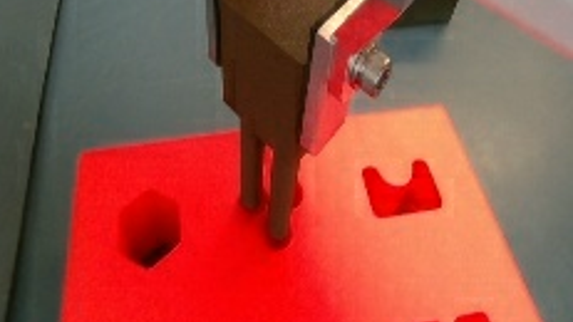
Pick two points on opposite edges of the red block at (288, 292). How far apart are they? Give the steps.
Actual size ≈ 23.1 cm
Opposite edges: (65, 292), (527, 292)
Size in the image = 527 - 65 = 462 px
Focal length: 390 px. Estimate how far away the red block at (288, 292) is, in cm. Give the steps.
Depth = focal length * actual size / size in the image = 390 * 23.1 / 462 = 19.5 cm
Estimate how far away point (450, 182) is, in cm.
22.5
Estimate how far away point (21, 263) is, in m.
0.247
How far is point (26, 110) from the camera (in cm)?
28.4
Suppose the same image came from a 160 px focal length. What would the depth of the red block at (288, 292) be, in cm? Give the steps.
Depth = focal length * actual size / size in the image = 160 * 23.1 / 462 = 8.0 cm
